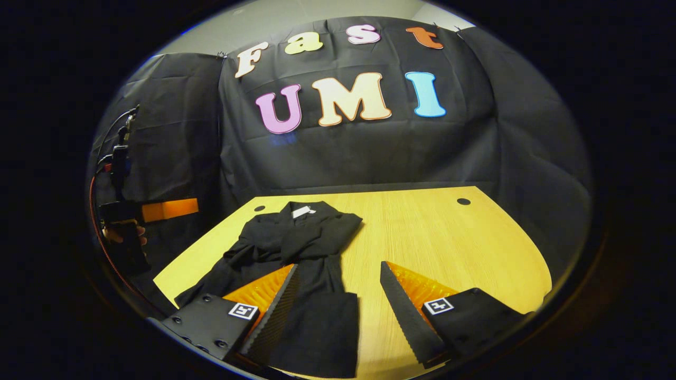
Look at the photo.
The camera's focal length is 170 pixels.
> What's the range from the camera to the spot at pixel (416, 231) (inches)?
16.5
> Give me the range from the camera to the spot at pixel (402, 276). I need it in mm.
114
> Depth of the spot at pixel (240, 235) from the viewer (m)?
0.509
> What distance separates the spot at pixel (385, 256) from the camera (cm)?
35.6
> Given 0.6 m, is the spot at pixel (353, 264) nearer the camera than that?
Yep
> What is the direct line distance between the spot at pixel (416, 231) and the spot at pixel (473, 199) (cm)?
33.9
